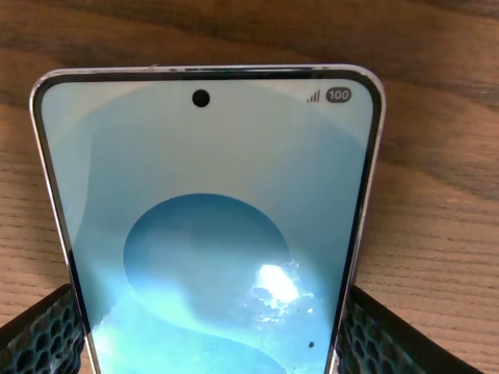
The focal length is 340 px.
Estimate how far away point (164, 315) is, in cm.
8.7
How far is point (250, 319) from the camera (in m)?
0.086
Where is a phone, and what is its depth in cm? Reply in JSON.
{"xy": [208, 160], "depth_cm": 6.9}
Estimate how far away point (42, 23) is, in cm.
6.8
